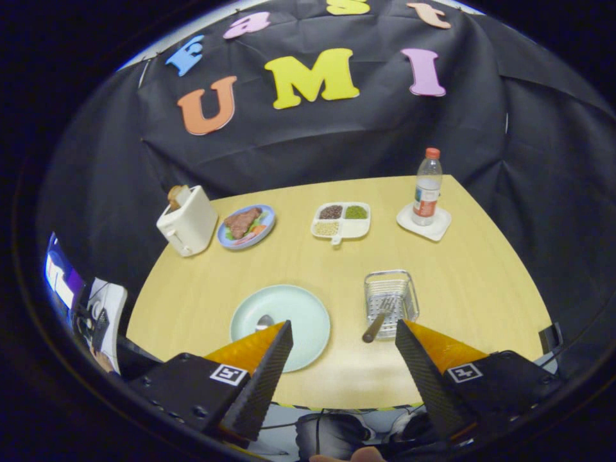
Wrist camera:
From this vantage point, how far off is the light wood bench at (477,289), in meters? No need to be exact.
Somewhere near 0.30 m.
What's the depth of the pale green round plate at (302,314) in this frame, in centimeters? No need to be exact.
It's roughly 37 cm from the lens.
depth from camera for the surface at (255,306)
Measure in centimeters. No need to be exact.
That's 40 cm.
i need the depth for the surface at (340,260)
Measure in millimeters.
Depth: 464 mm.
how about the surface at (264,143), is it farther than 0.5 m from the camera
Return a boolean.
true
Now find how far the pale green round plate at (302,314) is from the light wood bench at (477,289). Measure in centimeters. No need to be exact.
Approximately 36 cm.
